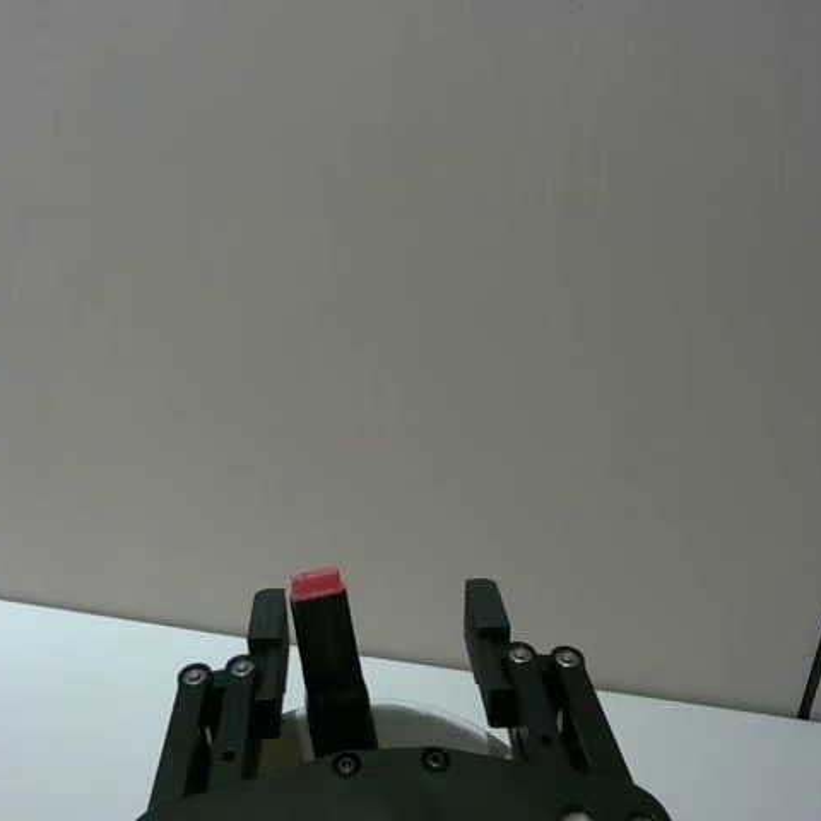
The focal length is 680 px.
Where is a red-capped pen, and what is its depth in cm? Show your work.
Location: (320, 643)
Edges: (301, 666), (357, 657)
Apparent size = √((357 − 301)² + (666 − 657)²) = 57 px
True size ≈ 1.3 cm
Depth = focal length × true size ÷ apparent size = 680 × 1.3 ÷ 57 = 15.5 cm
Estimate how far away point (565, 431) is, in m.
0.283
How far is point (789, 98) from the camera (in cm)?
22.4
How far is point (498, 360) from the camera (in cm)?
27.9
